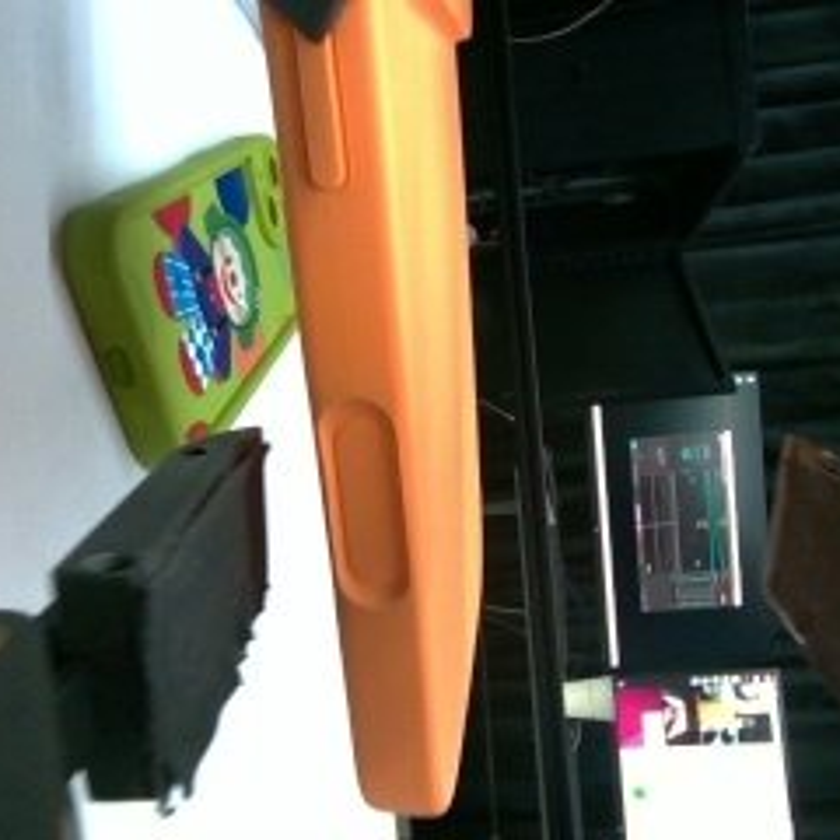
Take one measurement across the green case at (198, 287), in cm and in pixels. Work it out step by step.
Actual size ≈ 7.7 cm
Opposite edges: (155, 178), (244, 403)
Apparent size = √((244 - 155)² + (403 - 178)²) = 242 px
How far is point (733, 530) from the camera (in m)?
1.395
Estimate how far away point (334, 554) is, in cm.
8.6
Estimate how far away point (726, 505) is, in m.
1.393
